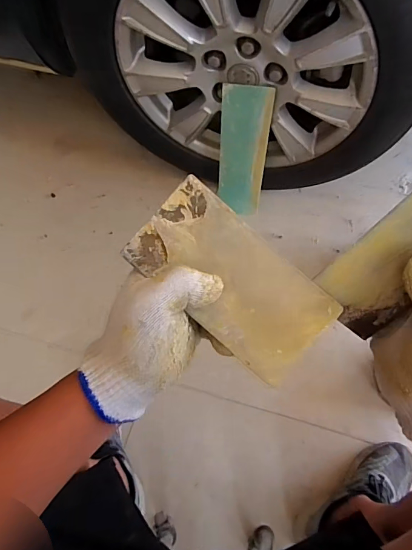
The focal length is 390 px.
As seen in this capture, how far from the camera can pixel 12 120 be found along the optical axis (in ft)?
3.611

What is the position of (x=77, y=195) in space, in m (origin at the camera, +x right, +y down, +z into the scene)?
(-0.331, -0.207, 1.037)

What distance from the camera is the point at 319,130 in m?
0.805

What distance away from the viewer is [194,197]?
310 millimetres

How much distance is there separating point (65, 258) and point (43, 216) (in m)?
0.122

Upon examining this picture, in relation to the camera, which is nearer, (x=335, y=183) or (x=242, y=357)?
(x=242, y=357)

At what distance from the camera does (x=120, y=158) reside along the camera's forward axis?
3.517ft

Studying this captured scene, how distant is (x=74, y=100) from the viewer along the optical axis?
1167mm

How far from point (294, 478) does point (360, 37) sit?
81.3cm

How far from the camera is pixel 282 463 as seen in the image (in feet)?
2.594

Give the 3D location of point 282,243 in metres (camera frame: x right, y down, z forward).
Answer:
(0.197, -0.081, 0.979)

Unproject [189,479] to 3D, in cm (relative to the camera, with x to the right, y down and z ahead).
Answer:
(-3.2, 41.7, 78.6)

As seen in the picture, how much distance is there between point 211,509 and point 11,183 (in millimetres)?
910

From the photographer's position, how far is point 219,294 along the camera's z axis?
29.2 centimetres

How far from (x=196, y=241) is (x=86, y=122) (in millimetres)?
982

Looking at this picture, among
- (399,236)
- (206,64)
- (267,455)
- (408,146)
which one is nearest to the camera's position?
(399,236)

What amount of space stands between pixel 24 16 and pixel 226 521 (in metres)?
1.017

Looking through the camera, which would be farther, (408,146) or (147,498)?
(408,146)

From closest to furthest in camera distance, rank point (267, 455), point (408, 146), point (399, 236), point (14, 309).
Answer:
point (399, 236) → point (267, 455) → point (14, 309) → point (408, 146)

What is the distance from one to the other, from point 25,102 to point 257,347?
3.680 ft

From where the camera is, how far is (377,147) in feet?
2.621

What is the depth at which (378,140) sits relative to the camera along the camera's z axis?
0.778 meters

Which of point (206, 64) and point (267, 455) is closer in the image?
point (206, 64)
